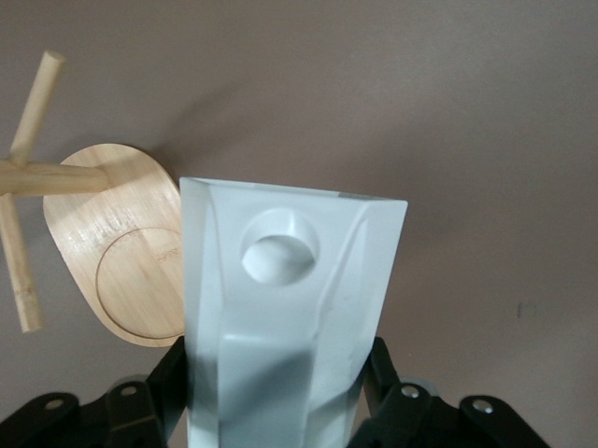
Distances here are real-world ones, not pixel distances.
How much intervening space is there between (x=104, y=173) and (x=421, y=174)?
33.1cm

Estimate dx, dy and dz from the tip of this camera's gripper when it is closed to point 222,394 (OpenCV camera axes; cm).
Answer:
(-1.5, -0.9, -4.9)

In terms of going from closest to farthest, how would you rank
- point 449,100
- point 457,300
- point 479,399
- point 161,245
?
point 479,399
point 161,245
point 449,100
point 457,300

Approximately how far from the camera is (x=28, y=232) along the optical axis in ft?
1.200

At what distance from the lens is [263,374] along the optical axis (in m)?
0.113

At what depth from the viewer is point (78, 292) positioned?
378 mm

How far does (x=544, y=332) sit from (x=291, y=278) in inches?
18.31

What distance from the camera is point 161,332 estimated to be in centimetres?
38.3

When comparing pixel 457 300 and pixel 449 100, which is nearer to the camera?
pixel 449 100

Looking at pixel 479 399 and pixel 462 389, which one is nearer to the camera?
pixel 479 399

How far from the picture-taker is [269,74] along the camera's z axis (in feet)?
1.224

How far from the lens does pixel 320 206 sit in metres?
0.108

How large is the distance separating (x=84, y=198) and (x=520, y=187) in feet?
1.557

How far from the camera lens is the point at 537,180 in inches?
16.49

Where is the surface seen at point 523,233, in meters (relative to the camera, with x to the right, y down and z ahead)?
(0.262, 0.007, 0.425)

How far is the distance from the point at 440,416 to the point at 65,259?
1.249ft

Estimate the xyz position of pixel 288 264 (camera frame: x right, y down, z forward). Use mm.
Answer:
(-4, 11, 110)

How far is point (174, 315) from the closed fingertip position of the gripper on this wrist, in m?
0.253

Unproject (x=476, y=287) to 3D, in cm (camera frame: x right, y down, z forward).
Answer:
(20.6, 7.0, 42.6)

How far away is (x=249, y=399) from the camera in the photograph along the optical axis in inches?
4.54

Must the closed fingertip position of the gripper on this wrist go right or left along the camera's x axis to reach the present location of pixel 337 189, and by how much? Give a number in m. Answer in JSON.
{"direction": "right", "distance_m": 0.049}

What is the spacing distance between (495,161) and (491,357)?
0.238m

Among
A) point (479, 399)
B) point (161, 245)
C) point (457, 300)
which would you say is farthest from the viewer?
point (457, 300)

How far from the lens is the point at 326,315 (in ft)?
0.369

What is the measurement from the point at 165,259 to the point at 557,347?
0.481 meters

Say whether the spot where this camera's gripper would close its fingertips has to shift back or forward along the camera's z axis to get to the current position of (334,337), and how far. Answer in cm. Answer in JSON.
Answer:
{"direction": "back", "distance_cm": 4.8}

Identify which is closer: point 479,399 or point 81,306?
point 479,399
